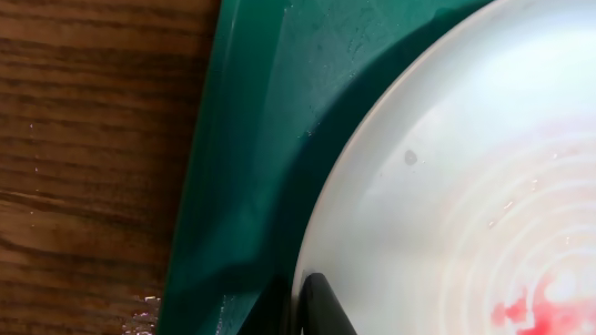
Prompt: What's the distance to the tray near (262, 130) from the camera position?
Response: 10.0 centimetres.

Prompt: Report the depth value at the spot at pixel (387, 318).
Response: 10.8 centimetres.

Prompt: Please tell me the depth of the spot at pixel (205, 206) as seen from the camera.
Response: 10.1 centimetres.

Prompt: how far is the spot at pixel (226, 97) from the tray near (262, 130) in real life
Response: 1.3 centimetres.

Prompt: Give the depth of the spot at pixel (245, 101) relative to the camera.
Response: 9.8 centimetres.

